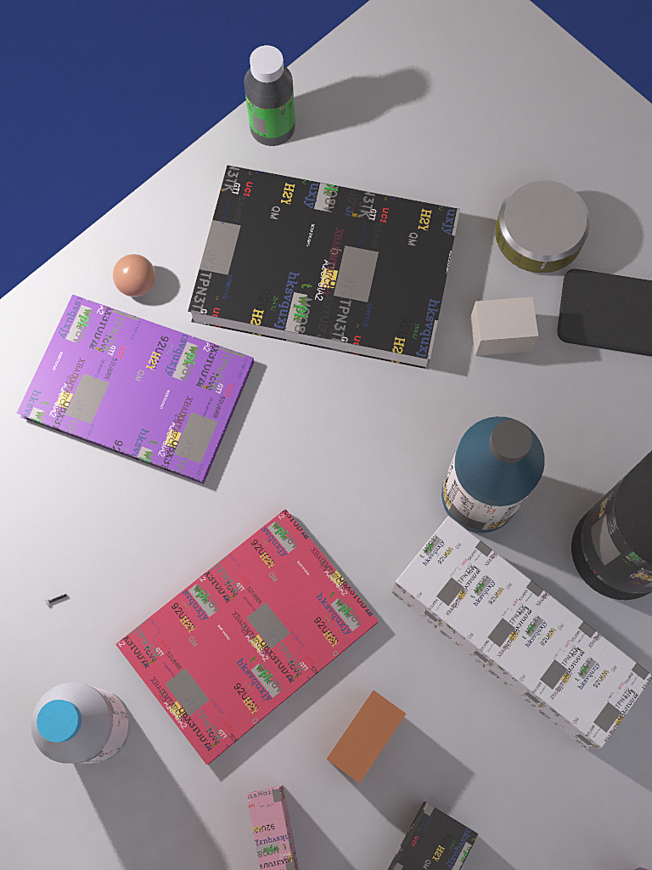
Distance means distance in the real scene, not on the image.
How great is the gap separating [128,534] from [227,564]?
0.311 feet

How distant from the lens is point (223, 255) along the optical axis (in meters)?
1.024

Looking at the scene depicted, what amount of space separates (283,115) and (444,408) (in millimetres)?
318

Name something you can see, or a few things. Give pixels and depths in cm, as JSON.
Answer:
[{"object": "ball", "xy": [133, 275], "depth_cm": 100.6}, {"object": "can", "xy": [542, 226], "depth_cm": 102.2}]

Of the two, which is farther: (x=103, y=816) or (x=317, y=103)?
(x=317, y=103)

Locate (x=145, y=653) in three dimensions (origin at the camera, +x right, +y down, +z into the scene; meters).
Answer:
(-0.154, 0.186, 0.934)

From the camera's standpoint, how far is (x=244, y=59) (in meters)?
1.941

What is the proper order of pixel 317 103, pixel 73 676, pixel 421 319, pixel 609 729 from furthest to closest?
pixel 317 103 → pixel 421 319 → pixel 73 676 → pixel 609 729

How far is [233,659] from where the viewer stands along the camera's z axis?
3.059 ft

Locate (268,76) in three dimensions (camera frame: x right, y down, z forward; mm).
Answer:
(-52, -323, 989)

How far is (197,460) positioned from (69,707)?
262mm

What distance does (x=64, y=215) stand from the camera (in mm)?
1855

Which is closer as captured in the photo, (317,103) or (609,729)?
(609,729)

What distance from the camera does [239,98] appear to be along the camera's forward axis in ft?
6.293

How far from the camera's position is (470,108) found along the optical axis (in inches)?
43.21

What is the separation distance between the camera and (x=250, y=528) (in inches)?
38.48

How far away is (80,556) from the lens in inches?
38.22

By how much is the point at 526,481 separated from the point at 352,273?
11.18 inches
